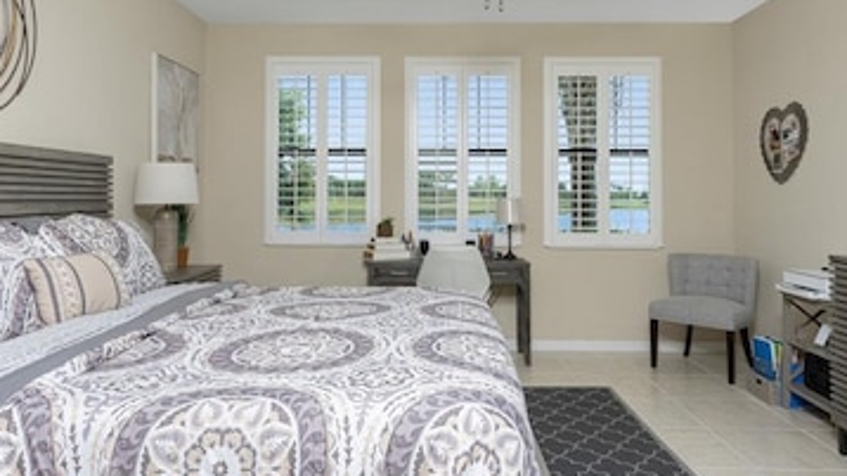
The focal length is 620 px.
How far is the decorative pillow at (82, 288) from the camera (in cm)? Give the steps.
Opposite edges: (32, 294), (119, 273)
True span ≈ 33.4 cm
Span in the image = √((119 − 32)² + (294 − 273)²) = 89 px
Depth = focal length × true span ÷ span in the image = 620 × 33.4 ÷ 89 = 232.7 cm
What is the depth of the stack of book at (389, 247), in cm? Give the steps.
Opposite edges: (365, 252), (411, 250)
True span ≈ 36.0 cm
Span in the image = √((411 − 365)² + (252 − 250)²) = 46 px
Depth = focal length × true span ÷ span in the image = 620 × 36.0 ÷ 46 = 485.2 cm
